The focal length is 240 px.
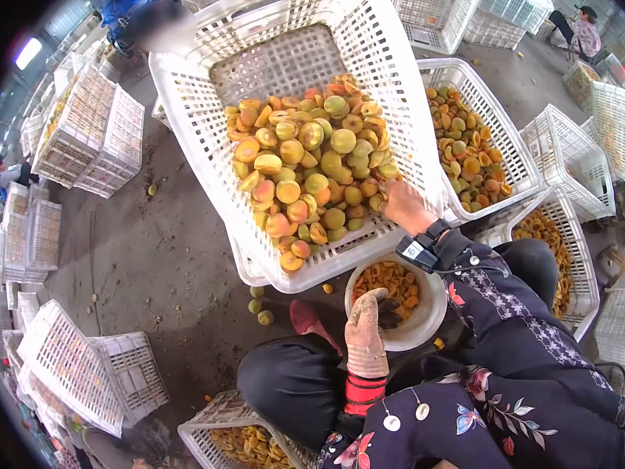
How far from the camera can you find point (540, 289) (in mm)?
250

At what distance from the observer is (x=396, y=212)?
0.414 meters

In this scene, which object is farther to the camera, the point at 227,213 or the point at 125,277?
the point at 125,277

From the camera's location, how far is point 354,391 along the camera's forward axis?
0.950 ft

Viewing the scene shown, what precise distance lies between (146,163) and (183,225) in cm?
44.4

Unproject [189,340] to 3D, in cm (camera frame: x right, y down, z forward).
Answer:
(-49.2, 40.3, 78.5)

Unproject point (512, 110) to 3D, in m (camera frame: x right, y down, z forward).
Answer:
(1.032, -0.682, 0.800)

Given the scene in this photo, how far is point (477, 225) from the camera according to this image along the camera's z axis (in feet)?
2.386

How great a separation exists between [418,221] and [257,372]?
1.155 ft

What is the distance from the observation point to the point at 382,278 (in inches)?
27.99

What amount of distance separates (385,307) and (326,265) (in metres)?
0.146

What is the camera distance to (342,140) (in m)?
0.433

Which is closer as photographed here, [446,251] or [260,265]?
[446,251]

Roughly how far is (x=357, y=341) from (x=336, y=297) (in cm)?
44.1

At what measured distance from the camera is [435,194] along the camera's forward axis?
0.400 meters

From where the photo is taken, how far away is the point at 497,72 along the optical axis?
0.829 meters

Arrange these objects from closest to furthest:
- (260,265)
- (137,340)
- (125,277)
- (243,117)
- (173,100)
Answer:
1. (173,100)
2. (260,265)
3. (243,117)
4. (137,340)
5. (125,277)

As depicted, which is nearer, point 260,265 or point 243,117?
point 260,265

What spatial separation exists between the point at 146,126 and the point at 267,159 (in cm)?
117.0

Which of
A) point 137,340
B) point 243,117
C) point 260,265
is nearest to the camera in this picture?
point 260,265

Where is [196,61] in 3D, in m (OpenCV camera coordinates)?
(-0.244, -0.349, 0.349)

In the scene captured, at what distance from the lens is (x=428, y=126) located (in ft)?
1.087

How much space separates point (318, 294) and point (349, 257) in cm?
35.8
